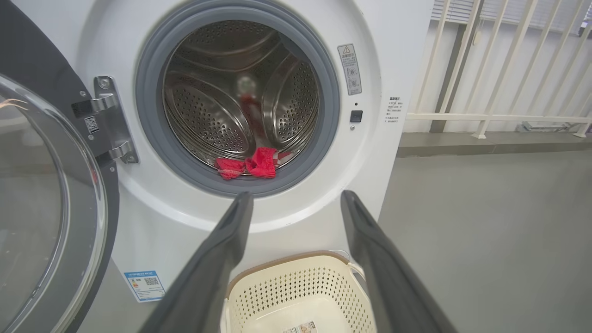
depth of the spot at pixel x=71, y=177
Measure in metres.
0.233 m
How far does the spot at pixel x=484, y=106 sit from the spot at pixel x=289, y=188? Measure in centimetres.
167.3 cm
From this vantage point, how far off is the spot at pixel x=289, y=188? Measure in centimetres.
46.5 cm
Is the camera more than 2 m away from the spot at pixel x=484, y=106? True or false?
False
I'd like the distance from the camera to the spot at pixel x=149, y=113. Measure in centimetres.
34.0 cm
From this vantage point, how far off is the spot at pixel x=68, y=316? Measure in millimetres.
209 mm
